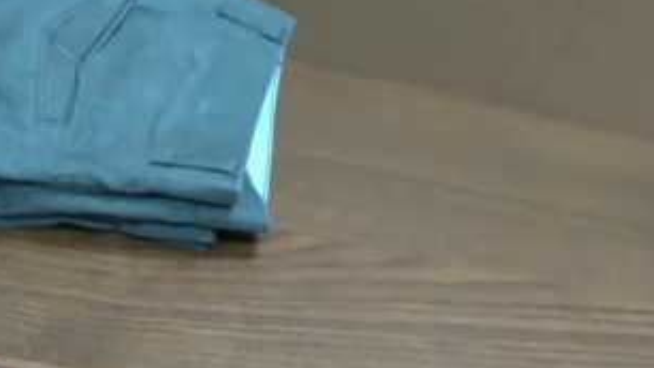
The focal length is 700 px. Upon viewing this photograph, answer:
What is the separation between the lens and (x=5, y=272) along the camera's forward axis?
32.7 cm

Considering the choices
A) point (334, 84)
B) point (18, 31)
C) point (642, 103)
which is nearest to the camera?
point (18, 31)

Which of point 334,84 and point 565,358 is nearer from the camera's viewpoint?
point 565,358

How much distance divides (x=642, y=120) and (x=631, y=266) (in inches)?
9.29

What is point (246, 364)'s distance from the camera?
0.315 metres

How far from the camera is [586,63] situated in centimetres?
60.6

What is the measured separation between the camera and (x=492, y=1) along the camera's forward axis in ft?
1.884

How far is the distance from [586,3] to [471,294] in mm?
312

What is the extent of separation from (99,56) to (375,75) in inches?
10.82

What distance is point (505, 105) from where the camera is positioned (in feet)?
2.067

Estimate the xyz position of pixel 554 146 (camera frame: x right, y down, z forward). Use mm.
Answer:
(191, -32, 579)

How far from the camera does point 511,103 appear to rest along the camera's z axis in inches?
24.84

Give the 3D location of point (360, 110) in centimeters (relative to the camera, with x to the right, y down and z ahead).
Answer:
(2.6, -5.9, 55.4)

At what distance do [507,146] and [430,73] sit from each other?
0.338ft

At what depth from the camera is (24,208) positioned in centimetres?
33.6

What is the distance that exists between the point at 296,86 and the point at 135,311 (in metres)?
0.280

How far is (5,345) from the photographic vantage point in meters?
0.294

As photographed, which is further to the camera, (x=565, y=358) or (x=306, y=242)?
(x=306, y=242)

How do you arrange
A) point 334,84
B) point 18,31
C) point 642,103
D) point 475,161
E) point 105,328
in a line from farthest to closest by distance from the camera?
point 642,103 → point 334,84 → point 475,161 → point 18,31 → point 105,328

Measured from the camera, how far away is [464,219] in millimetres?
456

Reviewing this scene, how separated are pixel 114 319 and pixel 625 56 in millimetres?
489

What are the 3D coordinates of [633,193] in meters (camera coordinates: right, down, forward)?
(0.240, 0.007, 0.539)

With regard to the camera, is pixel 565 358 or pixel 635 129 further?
pixel 635 129
